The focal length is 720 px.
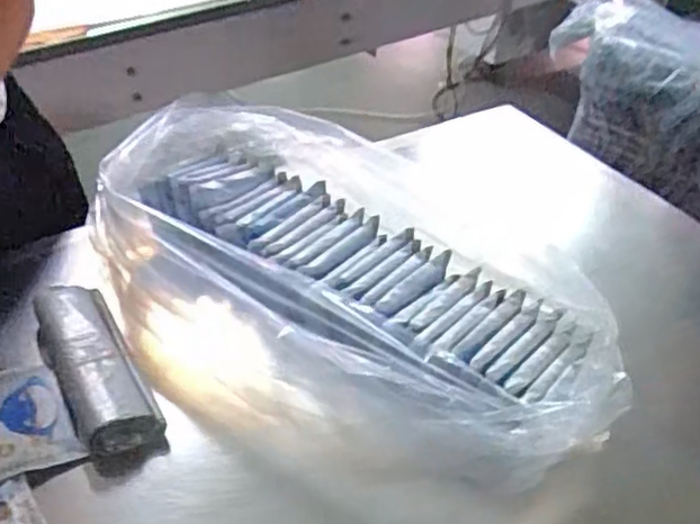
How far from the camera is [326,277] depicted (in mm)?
753

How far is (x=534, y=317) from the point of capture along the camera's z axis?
715 mm

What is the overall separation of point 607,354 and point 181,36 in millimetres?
976

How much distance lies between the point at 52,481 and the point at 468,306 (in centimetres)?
43.4

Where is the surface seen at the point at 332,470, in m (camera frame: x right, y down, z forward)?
(-0.017, 0.202, 0.686)

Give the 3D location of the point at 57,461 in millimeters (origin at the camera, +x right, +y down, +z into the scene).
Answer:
(-273, 187, 650)

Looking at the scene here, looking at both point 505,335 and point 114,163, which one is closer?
point 505,335

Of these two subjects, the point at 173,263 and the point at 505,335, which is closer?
the point at 505,335

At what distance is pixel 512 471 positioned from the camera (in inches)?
24.93

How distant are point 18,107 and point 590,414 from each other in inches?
27.91

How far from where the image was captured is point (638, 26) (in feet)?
4.179

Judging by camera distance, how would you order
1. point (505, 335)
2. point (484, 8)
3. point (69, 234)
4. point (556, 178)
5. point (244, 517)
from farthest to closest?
point (484, 8) > point (556, 178) > point (69, 234) > point (505, 335) > point (244, 517)

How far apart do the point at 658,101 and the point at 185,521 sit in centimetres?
101.2

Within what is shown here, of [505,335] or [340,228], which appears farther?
[340,228]

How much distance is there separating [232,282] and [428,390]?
240 mm

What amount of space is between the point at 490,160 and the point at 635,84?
0.983 feet

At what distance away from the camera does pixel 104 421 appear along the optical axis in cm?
64.9

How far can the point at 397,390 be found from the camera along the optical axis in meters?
0.638

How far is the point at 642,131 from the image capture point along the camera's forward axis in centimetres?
126.6

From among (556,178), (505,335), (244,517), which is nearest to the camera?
(244,517)

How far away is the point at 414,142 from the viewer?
1097 mm

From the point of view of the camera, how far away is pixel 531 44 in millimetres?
2745

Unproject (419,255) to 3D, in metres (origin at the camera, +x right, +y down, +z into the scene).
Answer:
(0.075, -0.006, 0.786)
